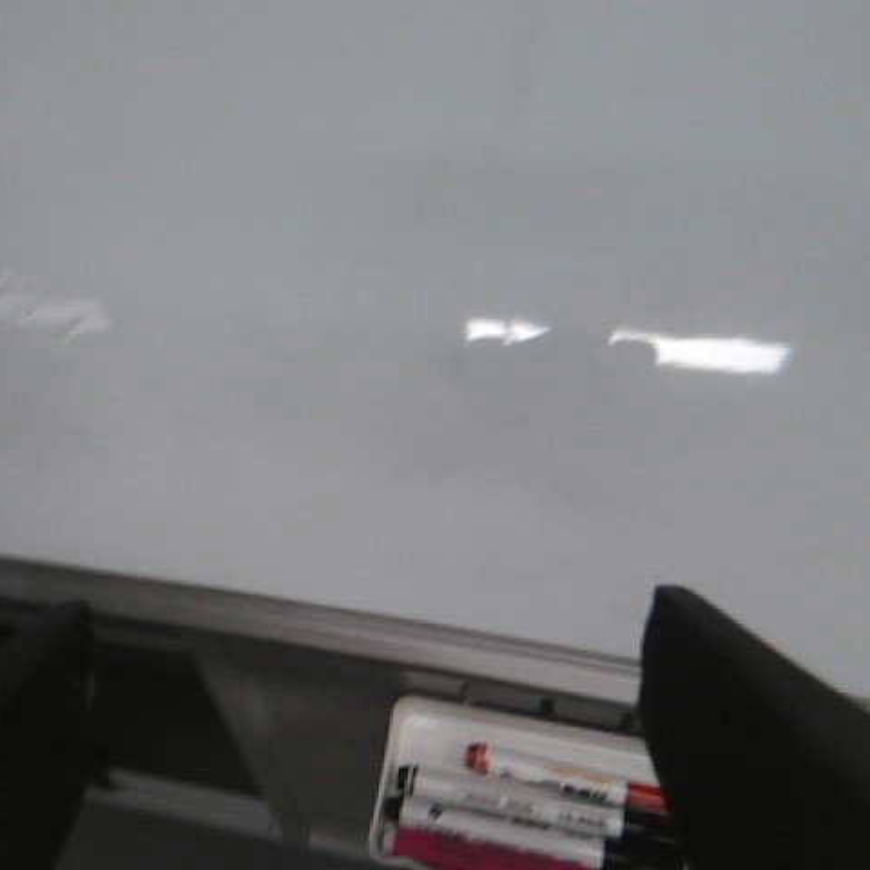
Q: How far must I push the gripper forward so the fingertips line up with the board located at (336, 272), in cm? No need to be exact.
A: 23 cm.
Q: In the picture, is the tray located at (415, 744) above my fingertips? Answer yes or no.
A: No.
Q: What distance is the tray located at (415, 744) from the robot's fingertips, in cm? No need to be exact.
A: 38 cm.
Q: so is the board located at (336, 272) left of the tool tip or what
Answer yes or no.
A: Yes.
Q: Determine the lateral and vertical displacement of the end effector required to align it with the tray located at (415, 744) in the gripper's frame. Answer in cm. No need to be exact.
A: Right: 2 cm, down: 25 cm.
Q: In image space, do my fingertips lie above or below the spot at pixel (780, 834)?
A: Above.
